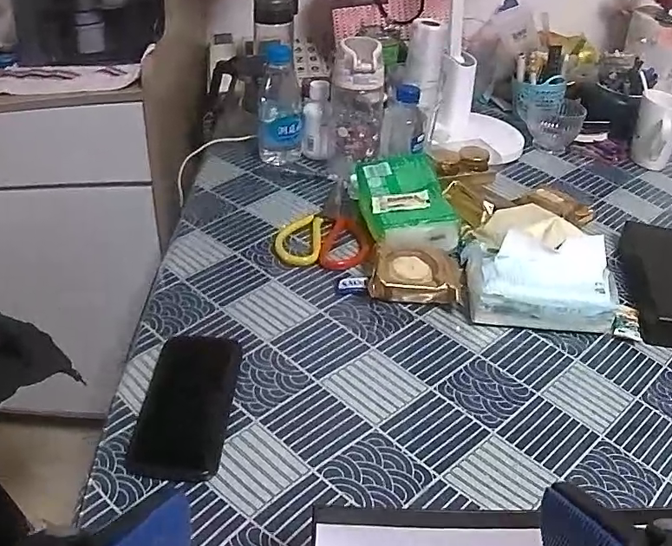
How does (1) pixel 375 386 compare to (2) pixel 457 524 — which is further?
(1) pixel 375 386

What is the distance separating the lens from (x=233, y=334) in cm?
64.1

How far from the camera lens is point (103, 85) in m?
0.90

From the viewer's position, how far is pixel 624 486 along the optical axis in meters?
0.50

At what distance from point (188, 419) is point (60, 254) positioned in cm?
64.8

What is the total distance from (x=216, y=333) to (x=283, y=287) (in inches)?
3.84

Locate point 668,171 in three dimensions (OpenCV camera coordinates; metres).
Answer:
(0.574, -0.189, 1.009)

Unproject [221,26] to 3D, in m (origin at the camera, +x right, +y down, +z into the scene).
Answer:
(-0.229, -0.494, 1.209)

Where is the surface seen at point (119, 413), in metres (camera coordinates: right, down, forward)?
(-0.197, 0.124, 0.551)

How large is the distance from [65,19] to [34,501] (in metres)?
0.97

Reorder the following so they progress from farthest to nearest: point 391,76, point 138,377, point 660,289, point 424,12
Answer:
point 424,12
point 391,76
point 660,289
point 138,377

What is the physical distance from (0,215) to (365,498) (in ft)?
2.77

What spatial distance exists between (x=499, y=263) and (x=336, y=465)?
27.1 cm

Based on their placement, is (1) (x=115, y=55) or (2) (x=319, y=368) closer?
(2) (x=319, y=368)

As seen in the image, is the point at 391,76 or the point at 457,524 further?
the point at 391,76

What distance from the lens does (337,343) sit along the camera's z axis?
2.087ft

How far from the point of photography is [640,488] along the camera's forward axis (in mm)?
498

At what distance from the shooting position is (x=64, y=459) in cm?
131.8

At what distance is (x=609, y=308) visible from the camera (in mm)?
629

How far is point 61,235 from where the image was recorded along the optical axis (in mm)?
1033

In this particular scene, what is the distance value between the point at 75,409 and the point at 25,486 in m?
0.21

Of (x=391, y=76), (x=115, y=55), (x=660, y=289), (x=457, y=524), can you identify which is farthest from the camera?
(x=115, y=55)

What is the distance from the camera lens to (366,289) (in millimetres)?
696
